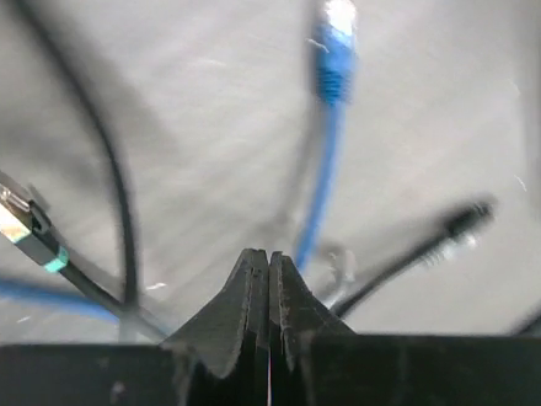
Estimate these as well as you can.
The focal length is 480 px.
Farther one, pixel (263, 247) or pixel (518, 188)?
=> Pixel (518, 188)
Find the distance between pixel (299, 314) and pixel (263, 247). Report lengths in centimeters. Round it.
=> 16 cm
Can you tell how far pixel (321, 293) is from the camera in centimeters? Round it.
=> 29 cm
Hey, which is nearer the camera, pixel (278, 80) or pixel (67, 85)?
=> Pixel (67, 85)
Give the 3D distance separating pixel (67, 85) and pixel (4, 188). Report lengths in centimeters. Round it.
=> 5 cm
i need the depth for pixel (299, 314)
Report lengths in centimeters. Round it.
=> 9 cm
